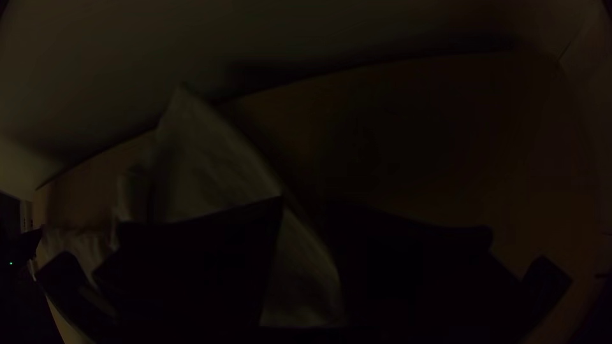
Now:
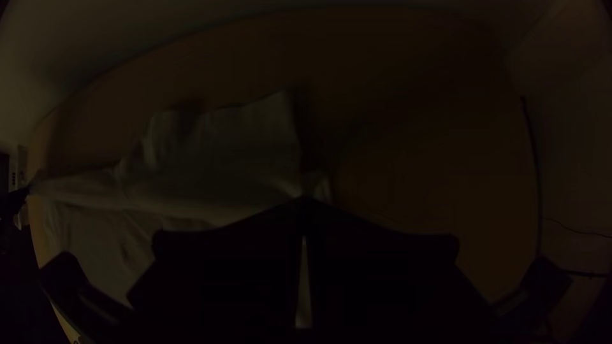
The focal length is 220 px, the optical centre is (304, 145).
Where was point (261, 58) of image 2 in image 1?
[310, 178]
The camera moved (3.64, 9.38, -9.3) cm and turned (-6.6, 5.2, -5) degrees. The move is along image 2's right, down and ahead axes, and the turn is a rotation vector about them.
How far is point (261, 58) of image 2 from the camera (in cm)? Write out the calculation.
In image 1: (310, 178)
Lens distortion: too large to triangulate
Estimated depth ~ 21.0 cm
